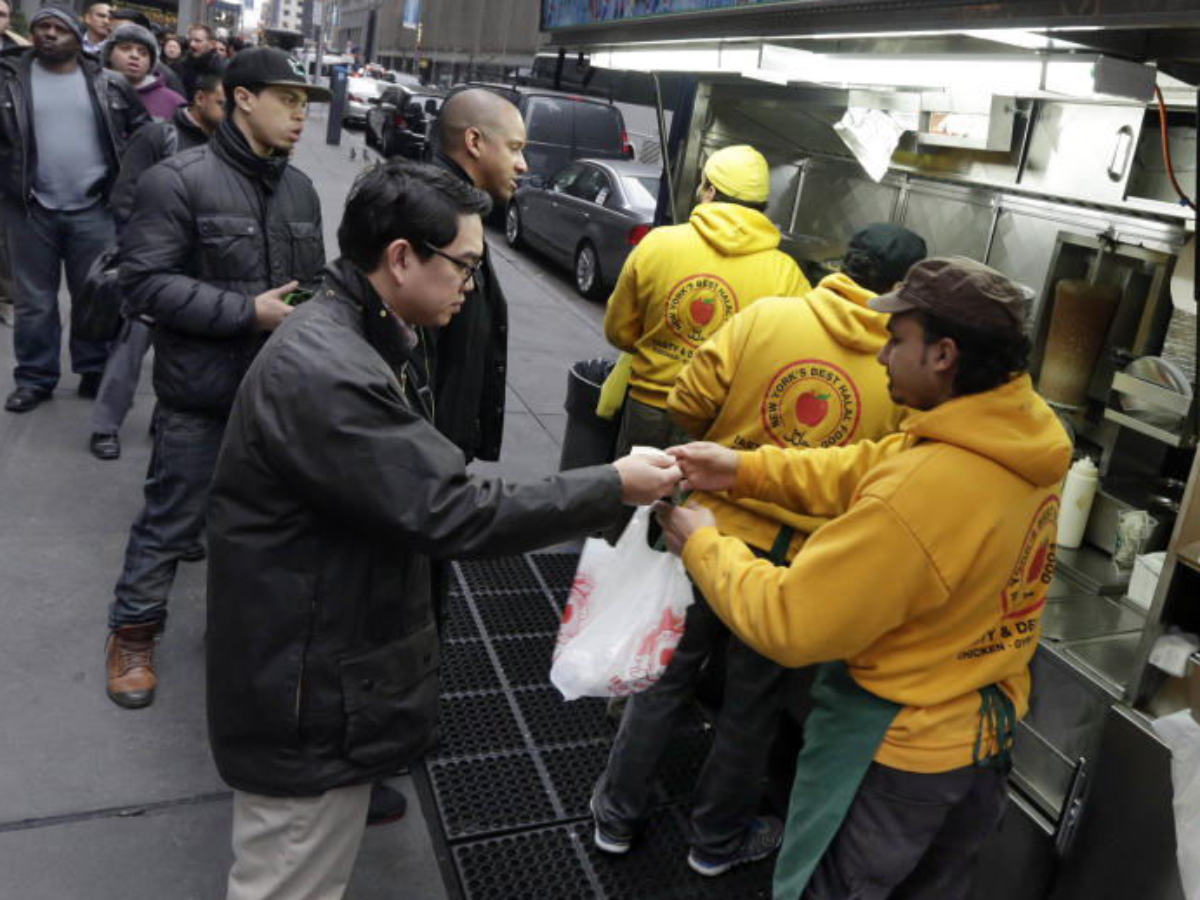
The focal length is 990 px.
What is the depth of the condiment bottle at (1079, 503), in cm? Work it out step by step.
Opposite edges: (1088, 456), (1064, 549)
Real size ≈ 35.8 cm
Size in pixels = √((1088 - 1064)² + (549 - 456)²) = 96 px
Depth = focal length × real size / size in pixels = 990 × 35.8 / 96 = 369.2 cm
